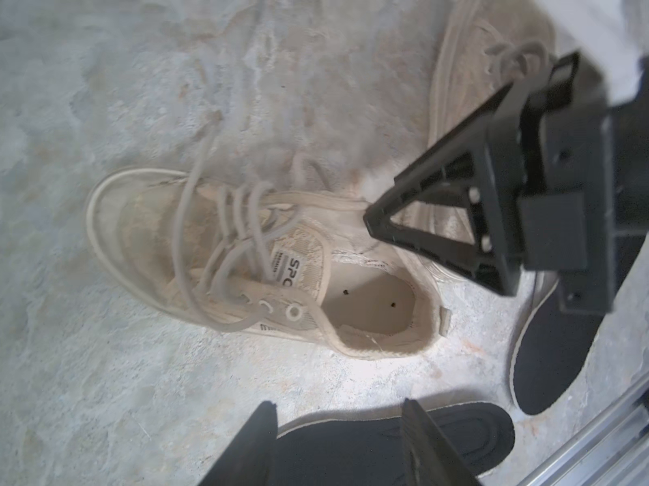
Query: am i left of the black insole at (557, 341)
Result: Yes.
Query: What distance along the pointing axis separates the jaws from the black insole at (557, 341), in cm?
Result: 13.9 centimeters.
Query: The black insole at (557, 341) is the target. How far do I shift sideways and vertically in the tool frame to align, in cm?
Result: 21.2 centimeters right, 10.3 centimeters down.
